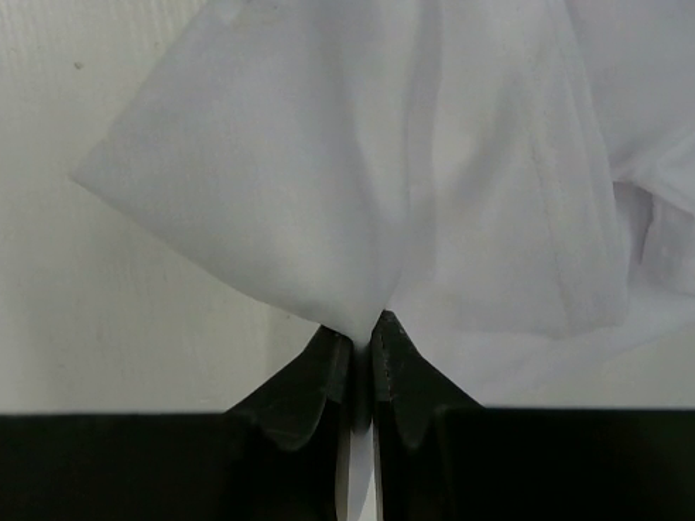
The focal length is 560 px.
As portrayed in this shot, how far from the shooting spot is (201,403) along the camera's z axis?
0.224 meters

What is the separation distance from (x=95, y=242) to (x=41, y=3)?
0.253 feet

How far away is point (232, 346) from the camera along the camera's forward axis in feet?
0.712

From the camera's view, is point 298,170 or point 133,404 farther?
point 133,404

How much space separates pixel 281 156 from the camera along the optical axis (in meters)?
0.170

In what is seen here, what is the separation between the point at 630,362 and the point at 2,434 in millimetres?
263

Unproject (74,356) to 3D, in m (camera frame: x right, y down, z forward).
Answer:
(-0.101, 0.036, 0.209)

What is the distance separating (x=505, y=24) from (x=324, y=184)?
3.28 inches

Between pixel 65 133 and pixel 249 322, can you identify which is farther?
pixel 249 322

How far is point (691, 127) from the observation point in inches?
8.14

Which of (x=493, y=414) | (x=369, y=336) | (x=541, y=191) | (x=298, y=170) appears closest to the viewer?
(x=493, y=414)

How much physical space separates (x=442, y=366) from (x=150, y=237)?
0.401ft

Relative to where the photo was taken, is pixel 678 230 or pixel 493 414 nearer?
pixel 493 414

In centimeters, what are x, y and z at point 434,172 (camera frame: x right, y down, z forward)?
(3.1, -3.1, 19.6)

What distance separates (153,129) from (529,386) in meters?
0.181

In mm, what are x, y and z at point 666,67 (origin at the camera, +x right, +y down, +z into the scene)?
(117, -71, 198)

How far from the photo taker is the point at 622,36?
0.632 ft

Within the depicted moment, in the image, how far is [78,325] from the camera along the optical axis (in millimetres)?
205

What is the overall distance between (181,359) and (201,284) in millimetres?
32

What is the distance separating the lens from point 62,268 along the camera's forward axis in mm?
197

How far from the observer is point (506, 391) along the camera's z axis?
238mm

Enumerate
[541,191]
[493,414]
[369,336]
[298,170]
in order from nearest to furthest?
[493,414], [369,336], [298,170], [541,191]

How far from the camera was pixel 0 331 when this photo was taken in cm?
20.1
